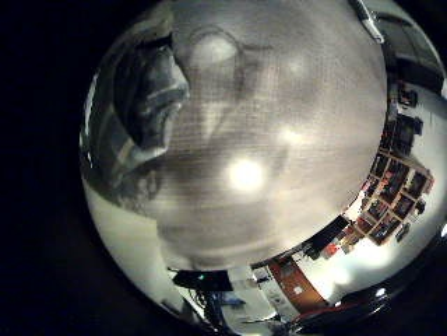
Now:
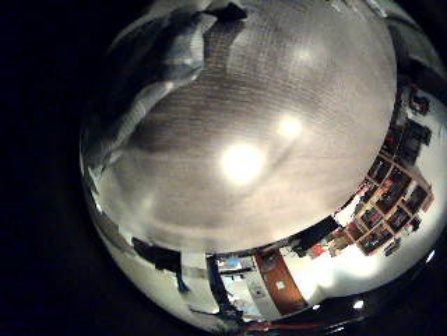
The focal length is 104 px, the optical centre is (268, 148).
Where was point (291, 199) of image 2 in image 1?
[333, 197]
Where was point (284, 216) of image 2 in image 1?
[327, 210]
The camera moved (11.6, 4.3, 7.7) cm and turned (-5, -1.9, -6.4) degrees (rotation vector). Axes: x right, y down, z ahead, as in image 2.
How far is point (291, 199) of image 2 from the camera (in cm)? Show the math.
Match in image 1: (333, 197)
Lens distortion: too large to triangulate
Depth ≈ 13.8 cm
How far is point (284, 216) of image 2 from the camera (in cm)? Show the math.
Match in image 1: (327, 210)
Lens distortion: too large to triangulate
Depth ≈ 15.8 cm
